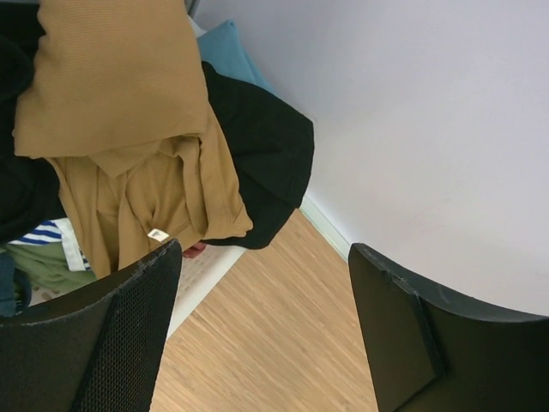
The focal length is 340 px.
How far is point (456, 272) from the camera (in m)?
0.45
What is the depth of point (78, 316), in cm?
6.8
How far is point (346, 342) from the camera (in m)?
0.51
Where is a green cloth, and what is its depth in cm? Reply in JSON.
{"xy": [43, 262], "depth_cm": 31.5}
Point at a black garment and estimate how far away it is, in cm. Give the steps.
Pixel: (268, 135)
Endpoints: (257, 87), (260, 247)
Size in the image = sqrt((260 - 257)^2 + (247 - 87)^2) = 160 px
Actual size: about 17.2 cm
Depth = focal length * actual size / size in the image = 340 * 17.2 / 160 = 36.5 cm
